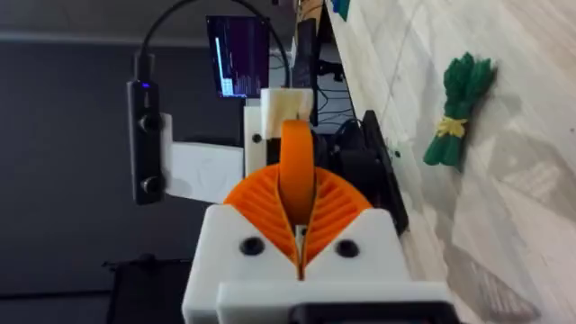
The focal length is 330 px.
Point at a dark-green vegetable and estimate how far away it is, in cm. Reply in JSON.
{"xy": [459, 107], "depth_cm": 28.4}
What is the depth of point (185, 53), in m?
2.60
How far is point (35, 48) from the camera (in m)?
2.43
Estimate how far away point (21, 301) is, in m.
1.77
